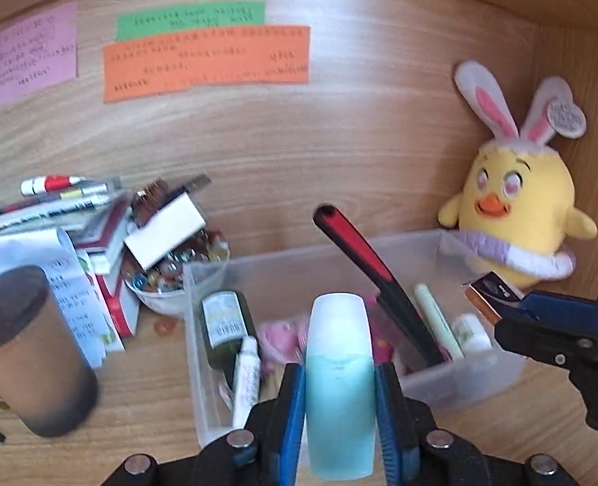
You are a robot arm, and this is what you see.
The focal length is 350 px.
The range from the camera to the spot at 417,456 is 6.5 centimeters.
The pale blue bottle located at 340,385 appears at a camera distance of 10.8 centimeters.
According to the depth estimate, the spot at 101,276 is 25.5 centimeters from the camera.
